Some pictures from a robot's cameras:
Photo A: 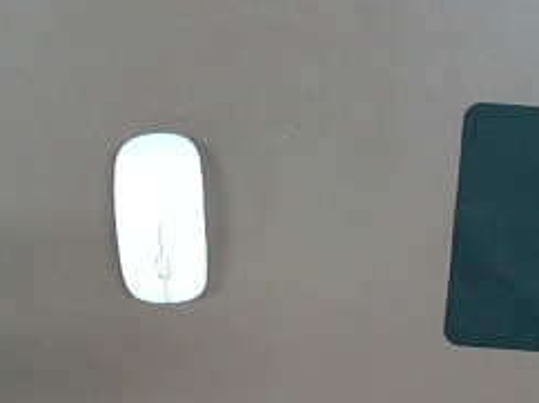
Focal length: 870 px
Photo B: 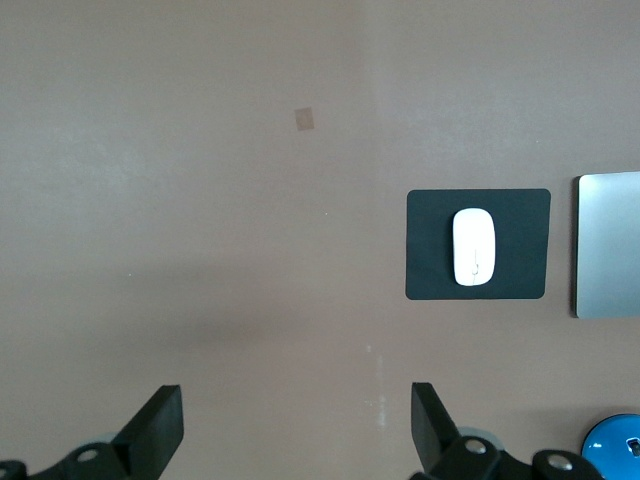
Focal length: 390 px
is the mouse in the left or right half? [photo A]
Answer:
left
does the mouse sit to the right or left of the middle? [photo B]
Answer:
right
